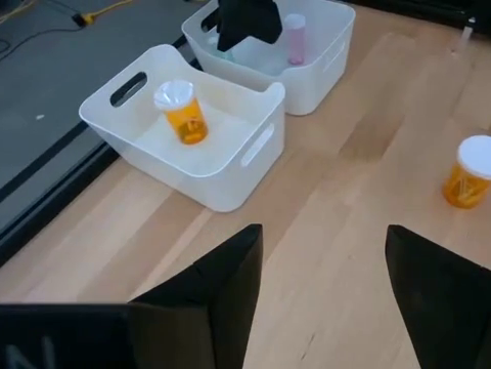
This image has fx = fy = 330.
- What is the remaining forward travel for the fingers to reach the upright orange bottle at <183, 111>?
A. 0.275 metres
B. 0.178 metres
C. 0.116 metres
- A
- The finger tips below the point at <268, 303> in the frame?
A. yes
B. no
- B
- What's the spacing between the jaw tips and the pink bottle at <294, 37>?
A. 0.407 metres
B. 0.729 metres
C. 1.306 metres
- A
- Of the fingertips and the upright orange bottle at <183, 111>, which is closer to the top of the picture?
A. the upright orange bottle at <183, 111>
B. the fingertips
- A
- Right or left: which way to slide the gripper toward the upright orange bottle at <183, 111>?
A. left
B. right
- A
